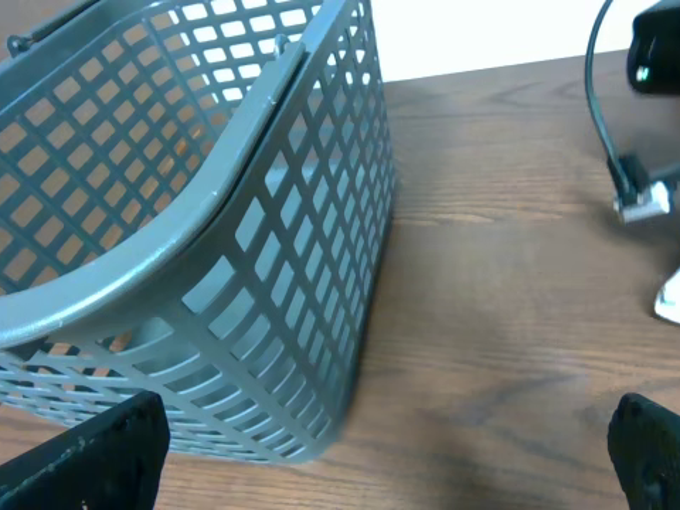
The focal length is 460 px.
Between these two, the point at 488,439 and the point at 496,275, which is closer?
the point at 488,439

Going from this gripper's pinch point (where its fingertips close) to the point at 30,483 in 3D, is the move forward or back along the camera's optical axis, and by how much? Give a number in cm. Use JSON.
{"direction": "back", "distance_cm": 2.7}

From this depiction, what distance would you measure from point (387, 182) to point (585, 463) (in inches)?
12.04

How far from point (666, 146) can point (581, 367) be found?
301 millimetres

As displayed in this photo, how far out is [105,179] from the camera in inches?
17.88

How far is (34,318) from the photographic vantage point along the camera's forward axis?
145 millimetres

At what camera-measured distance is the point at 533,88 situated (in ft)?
2.055

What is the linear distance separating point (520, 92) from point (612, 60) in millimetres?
141

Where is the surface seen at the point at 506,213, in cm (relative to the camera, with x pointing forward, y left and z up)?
(48.3, -18.1, 4.5)

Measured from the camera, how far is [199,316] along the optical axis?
197 millimetres

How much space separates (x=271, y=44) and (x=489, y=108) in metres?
0.309

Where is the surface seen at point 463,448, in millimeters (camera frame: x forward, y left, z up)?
(337, -93, -145)

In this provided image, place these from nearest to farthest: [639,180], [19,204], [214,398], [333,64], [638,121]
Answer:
1. [214,398]
2. [333,64]
3. [639,180]
4. [19,204]
5. [638,121]

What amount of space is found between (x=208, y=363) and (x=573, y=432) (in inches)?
10.42

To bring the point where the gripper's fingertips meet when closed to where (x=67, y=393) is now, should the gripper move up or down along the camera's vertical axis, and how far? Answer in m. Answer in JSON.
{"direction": "down", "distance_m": 0.038}

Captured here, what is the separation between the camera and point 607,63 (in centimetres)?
61.9

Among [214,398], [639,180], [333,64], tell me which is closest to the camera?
[214,398]

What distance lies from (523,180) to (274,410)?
1.265ft

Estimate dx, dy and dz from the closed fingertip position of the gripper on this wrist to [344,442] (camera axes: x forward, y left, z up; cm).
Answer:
(27.4, 0.4, -11.6)

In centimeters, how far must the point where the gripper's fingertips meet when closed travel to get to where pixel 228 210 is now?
10.6

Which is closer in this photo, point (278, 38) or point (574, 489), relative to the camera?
point (574, 489)

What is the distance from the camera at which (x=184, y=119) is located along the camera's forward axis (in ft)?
1.798

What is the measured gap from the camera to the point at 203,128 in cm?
56.7

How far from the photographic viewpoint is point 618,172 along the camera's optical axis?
0.339 metres

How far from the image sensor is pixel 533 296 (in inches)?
15.90

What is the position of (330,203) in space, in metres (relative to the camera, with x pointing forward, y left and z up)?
(0.329, 0.006, 0.037)
